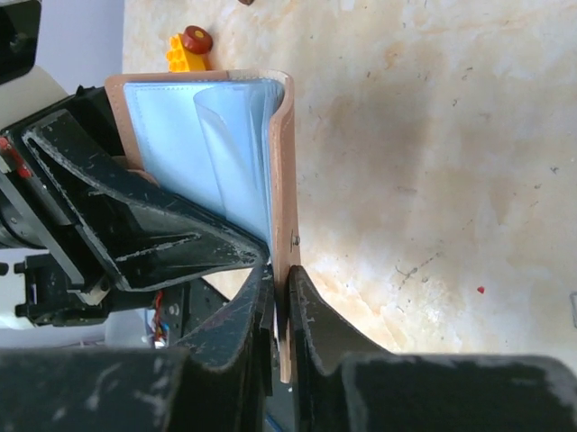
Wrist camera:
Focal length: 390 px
pixel (41, 259) or pixel (491, 204) nearer camera - Pixel (491, 204).
Euclidean pixel (563, 194)–pixel (310, 247) - 157 mm.
camera range to pixel (563, 194) - 149 mm.
